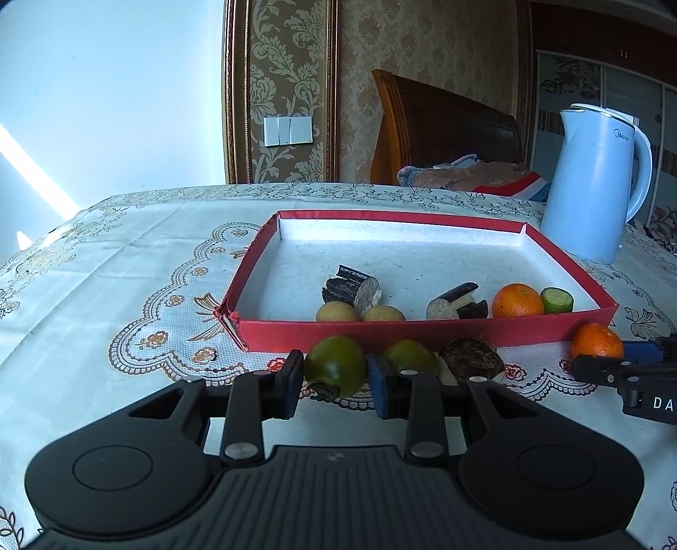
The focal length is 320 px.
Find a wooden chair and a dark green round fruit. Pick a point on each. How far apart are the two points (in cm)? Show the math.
Wooden chair: at (444, 126), depth ≈ 133.8 cm
Dark green round fruit: at (336, 364), depth ≈ 14.4 cm
Gap across the image ≈ 94.7 cm
Depth gap = 133.8 - 14.4 = 119.4 cm
Total distance = √(gap across the image² + depth gap²) = √(94.7² + 119.4²) = 152.4 cm
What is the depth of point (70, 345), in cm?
18.7
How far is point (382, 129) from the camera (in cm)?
114.2
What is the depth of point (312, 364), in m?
0.146
